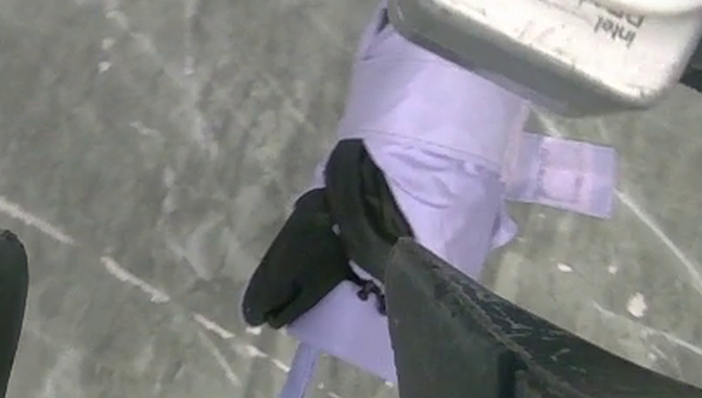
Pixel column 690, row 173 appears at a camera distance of 311 millimetres.
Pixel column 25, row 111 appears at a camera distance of 290 millimetres.
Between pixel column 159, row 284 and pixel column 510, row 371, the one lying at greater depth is pixel column 159, row 284.
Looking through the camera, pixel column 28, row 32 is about 298 millimetres away.
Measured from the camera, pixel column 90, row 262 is 279 millimetres away.
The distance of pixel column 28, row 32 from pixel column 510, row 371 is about 275 millimetres.
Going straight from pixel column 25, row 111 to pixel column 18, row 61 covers 23 millimetres.
